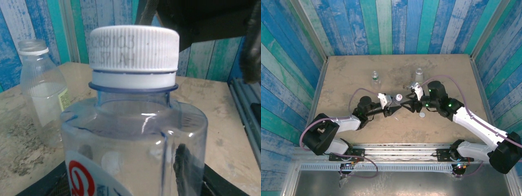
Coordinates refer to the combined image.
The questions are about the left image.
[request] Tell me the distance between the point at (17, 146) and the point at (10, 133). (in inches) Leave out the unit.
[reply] 2.2
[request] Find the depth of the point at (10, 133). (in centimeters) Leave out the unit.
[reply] 35.2
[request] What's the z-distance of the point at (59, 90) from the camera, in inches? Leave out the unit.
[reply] 10.6
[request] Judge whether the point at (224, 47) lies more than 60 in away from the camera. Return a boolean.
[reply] false
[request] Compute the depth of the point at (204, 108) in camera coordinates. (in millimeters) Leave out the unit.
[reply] 434
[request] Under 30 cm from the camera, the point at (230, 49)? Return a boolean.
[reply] false
